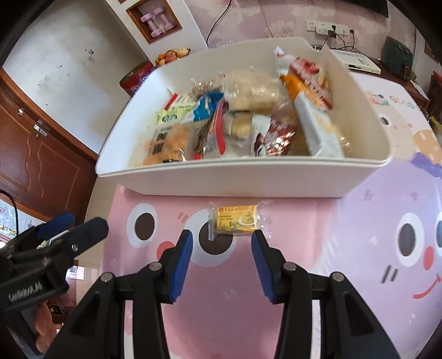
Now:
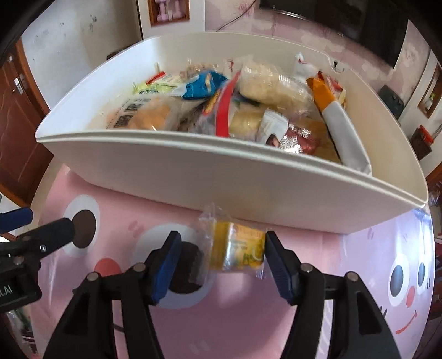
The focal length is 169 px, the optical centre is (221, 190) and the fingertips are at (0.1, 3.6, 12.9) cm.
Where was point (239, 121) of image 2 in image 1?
[236, 128]
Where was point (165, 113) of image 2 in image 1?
[185, 134]
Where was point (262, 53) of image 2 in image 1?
[247, 58]
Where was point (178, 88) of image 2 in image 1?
[189, 114]
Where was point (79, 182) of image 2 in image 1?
[135, 195]
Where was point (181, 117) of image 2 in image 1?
[198, 132]
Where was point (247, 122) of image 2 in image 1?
[240, 128]
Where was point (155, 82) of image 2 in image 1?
[171, 106]
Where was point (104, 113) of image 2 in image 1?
[141, 144]
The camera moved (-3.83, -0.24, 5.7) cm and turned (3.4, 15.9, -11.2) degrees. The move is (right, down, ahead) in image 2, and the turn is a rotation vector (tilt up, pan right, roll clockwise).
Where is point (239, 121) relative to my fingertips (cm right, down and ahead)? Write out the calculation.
Match in image 1: (236, 128)
Lens distortion: small
Corrected for the turn = (236, 128) rotated by (-3.4, -15.9, 11.2) degrees = (200, 138)
Shift in x = 200 − 239 = -39 px
Pixels from centre = 200 − 221 = -21 px
Depth = (focal length × move right − pixels from centre × move ahead) / shift = (169 × (-3.83) − (-21) × 5.7) / (-39) = (-647.27 − (-119.7)) / (-39) = -527.57 / (-39) = 13.5 cm
Right of the camera ≈ 1.5 cm
Down from the camera ≈ -5.8 cm
Offset = (right, down, depth) − fingertips = (1.5, -5.8, 13.5) − (0.1, 3.6, 12.9) = (1.4, -9.4, 0.6) cm
Between the fingers? no
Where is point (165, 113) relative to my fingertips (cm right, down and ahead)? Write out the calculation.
Match in image 1: (185, 134)
Lens distortion: too large to triangulate
Estimated depth ≈ 13.8 cm
Right of the camera ≈ -5.2 cm
Down from the camera ≈ -7.1 cm
Offset = (right, down, depth) − fingertips = (-5.2, -7.1, 13.8) − (0.1, 3.6, 12.9) = (-5.3, -10.7, 0.9) cm
Between the fingers? no
